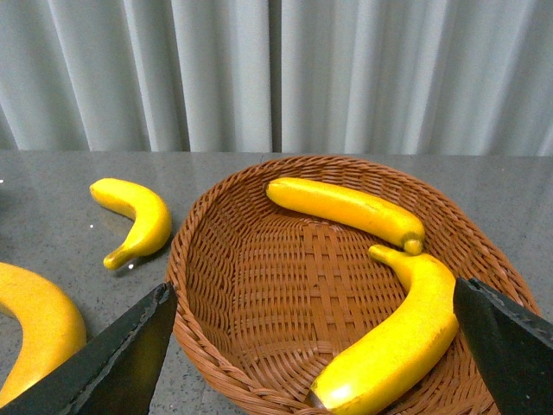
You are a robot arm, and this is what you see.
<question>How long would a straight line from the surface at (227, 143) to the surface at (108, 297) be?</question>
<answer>about 0.424 metres</answer>
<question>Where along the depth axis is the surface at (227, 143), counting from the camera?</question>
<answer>about 0.677 metres</answer>
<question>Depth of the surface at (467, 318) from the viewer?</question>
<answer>about 0.099 metres</answer>
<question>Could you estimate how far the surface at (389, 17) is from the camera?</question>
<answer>about 0.540 metres</answer>
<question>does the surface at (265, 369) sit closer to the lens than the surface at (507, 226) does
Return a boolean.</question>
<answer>true</answer>
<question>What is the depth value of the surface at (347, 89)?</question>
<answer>about 0.602 metres</answer>
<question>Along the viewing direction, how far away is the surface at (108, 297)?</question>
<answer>about 0.314 metres</answer>
